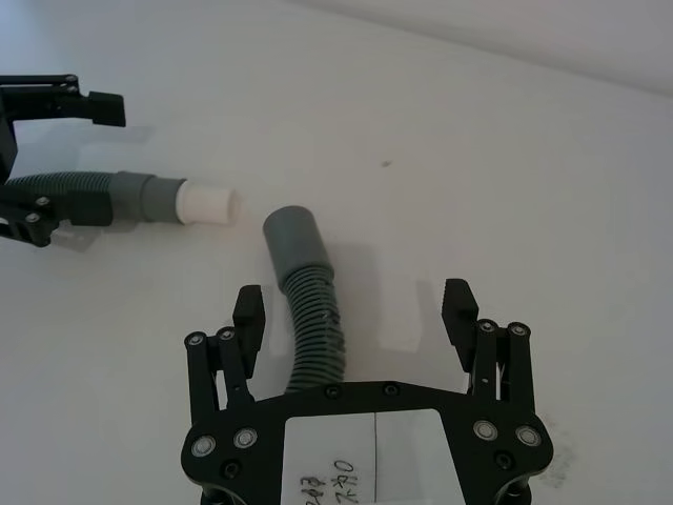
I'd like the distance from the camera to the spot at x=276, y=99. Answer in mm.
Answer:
approximately 284 mm
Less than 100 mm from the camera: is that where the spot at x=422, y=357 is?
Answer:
no
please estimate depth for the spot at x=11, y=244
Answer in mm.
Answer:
approximately 224 mm
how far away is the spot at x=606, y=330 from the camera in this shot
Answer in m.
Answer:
approximately 0.192 m
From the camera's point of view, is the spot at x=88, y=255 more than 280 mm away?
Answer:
no
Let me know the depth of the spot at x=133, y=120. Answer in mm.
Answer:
approximately 276 mm
